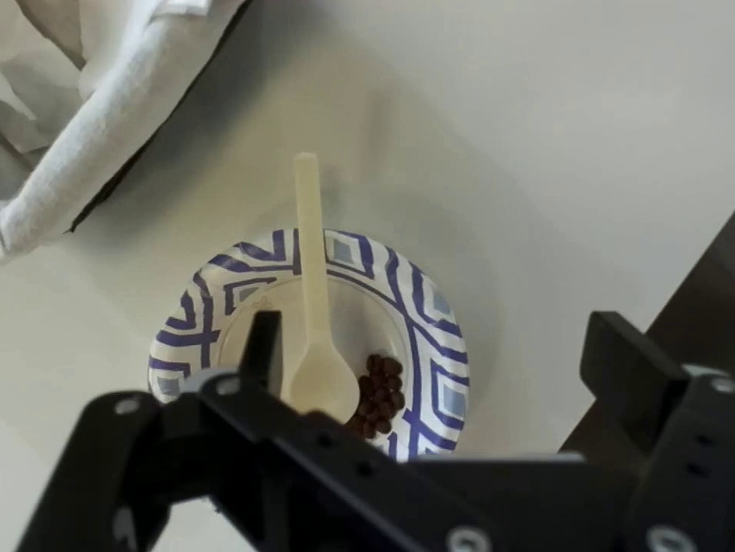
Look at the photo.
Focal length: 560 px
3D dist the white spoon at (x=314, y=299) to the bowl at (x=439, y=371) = 6.9 centimeters
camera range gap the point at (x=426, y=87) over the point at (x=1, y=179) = 6.3 centimeters
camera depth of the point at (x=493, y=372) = 31.0 centimeters
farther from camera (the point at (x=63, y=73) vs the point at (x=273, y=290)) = The point at (x=273, y=290)
